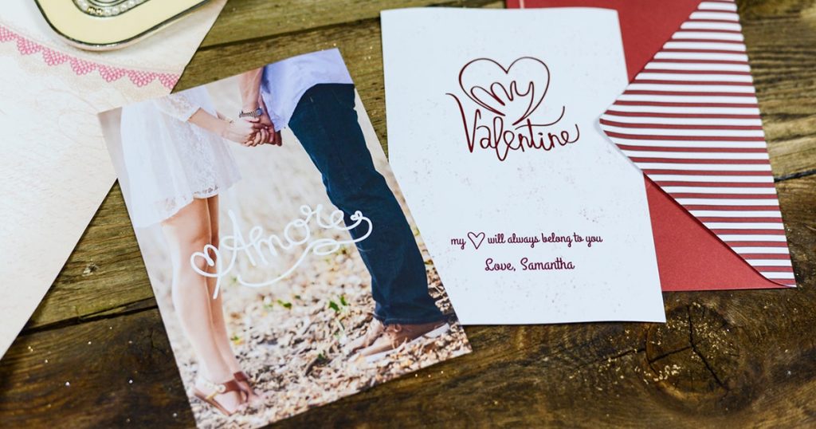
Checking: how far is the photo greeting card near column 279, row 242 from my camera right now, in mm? It's roughly 470 mm from the lens.
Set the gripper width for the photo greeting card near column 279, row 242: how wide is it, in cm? Maybe 14.0 cm.
